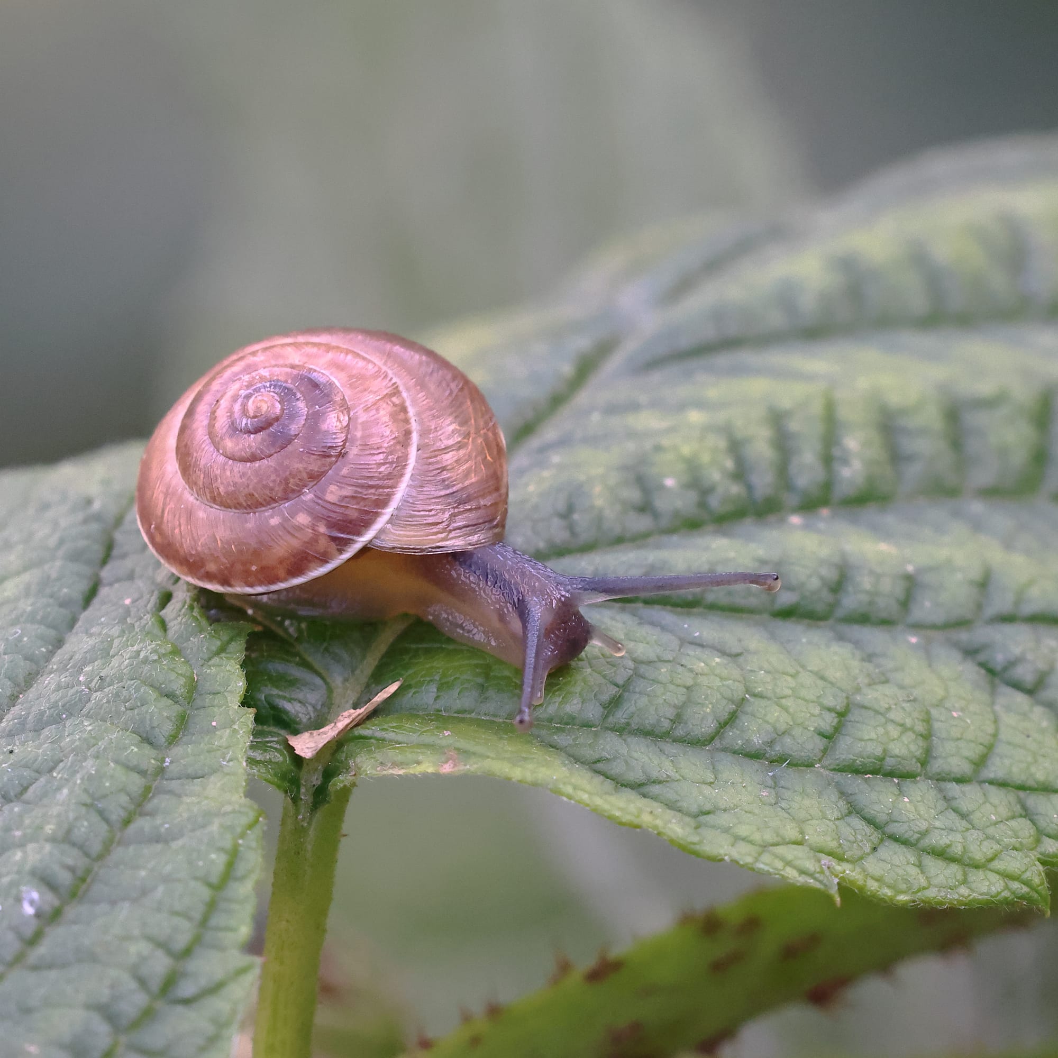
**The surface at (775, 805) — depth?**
49 millimetres

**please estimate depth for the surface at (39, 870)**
45 millimetres

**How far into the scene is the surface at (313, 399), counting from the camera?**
55 millimetres

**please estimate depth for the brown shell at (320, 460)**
54 millimetres

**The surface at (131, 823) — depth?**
46 millimetres

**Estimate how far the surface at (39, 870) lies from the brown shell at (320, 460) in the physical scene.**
17 millimetres

